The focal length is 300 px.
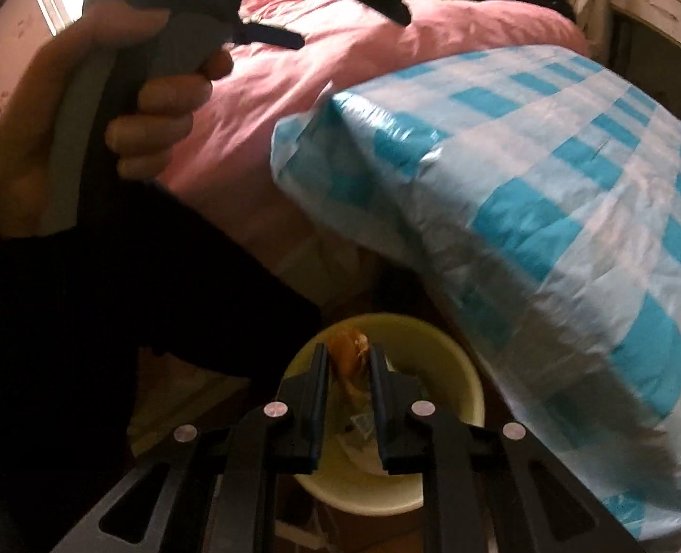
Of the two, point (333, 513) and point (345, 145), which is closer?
point (345, 145)

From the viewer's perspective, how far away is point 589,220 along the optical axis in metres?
0.13

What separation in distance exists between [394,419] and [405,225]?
245mm

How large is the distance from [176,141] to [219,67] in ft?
0.14

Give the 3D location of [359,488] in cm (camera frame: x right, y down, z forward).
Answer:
(2.1, 25.3, 28.7)

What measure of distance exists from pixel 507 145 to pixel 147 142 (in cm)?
22.1

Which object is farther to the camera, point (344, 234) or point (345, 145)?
point (344, 234)

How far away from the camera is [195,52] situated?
9.0 centimetres

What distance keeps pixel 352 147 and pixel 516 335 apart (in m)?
0.22

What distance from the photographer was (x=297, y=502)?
0.40 m

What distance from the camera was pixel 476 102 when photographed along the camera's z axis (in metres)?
0.21

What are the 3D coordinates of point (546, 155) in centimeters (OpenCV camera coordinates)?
(15.0, -9.0, 16.5)

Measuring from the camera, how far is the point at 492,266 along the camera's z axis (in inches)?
6.28

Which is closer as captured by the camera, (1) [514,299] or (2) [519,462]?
(2) [519,462]

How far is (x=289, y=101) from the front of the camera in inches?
10.21

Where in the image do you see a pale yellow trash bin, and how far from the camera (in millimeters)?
[462,387], 269 millimeters

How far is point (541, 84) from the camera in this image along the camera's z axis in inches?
8.89

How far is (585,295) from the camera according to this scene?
0.11 metres
